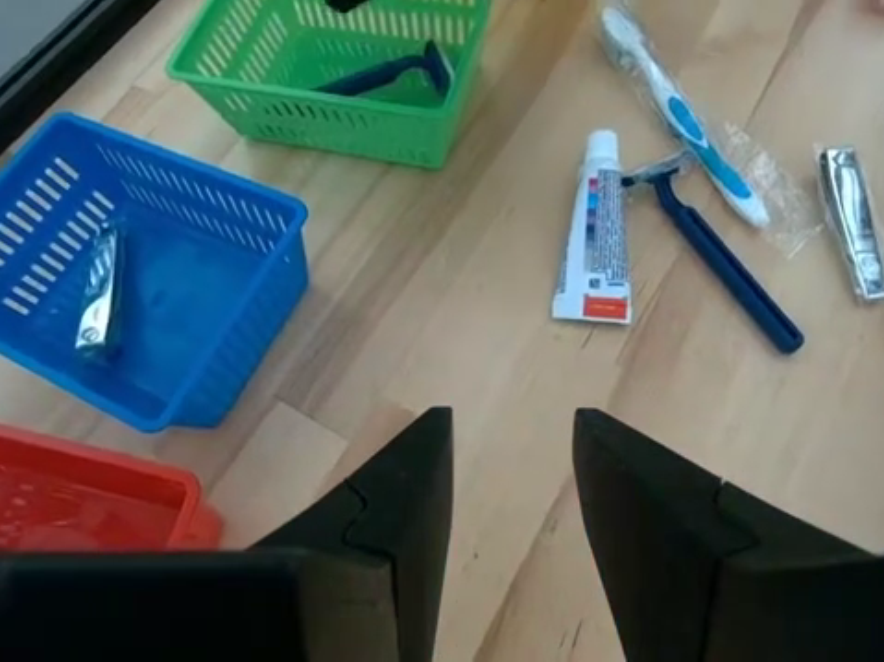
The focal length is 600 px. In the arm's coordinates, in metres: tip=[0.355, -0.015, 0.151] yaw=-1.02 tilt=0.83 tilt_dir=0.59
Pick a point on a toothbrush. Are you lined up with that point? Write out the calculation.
Toothbrush: pixel (624, 37)
Spot straight below the gripper: (504, 556)
Gap right in the image ≈ 0.077 m
Gap up in the image ≈ 0.272 m
Image right, in the arm's axes = (cos(yaw), sin(yaw)) = (cos(-1.02), sin(-1.02)) = (0.523, -0.852)
Image up, in the arm's axes = (-sin(yaw), cos(yaw)) = (0.852, 0.523)
Move = gap right × image right + gap up × image up = 0.077 × (0.523, -0.852) + 0.272 × (0.852, 0.523) = (0.272, 0.077) m
Goal = tip + move = (0.355, -0.015) + (0.272, 0.077) = (0.627, 0.062) m
Length of the move = √(0.272² + 0.077²) = 0.283 m
Lined up (within 0.02 m)? 0.283 ≥ 0.02, so no
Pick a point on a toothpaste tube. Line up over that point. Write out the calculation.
Toothpaste tube: pixel (591, 299)
Spot straight below the gripper: (504, 556)
Gap right in the image ≈ 0.045 m
Gap up in the image ≈ 0.113 m
Image right, in the arm's axes = (cos(yaw), sin(yaw)) = (cos(-1.02), sin(-1.02)) = (0.523, -0.852)
Image up, in the arm's axes = (-sin(yaw), cos(yaw)) = (0.852, 0.523)
Move = gap right × image right + gap up × image up = 0.045 × (0.523, -0.852) + 0.113 × (0.852, 0.523) = (0.120, 0.021) m
Goal = tip + move = (0.355, -0.015) + (0.120, 0.021) = (0.475, 0.006) m
Length of the move = √(0.120² + 0.021²) = 0.122 m
Lined up before the move (within 0.02 m)? 0.122 ≥ 0.02, so no
